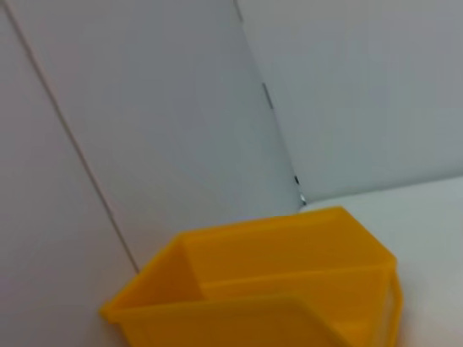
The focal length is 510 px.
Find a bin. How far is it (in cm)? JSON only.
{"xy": [254, 330], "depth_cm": 37.7}
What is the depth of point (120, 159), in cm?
48.1
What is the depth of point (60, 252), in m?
0.40
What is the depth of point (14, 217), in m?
0.37
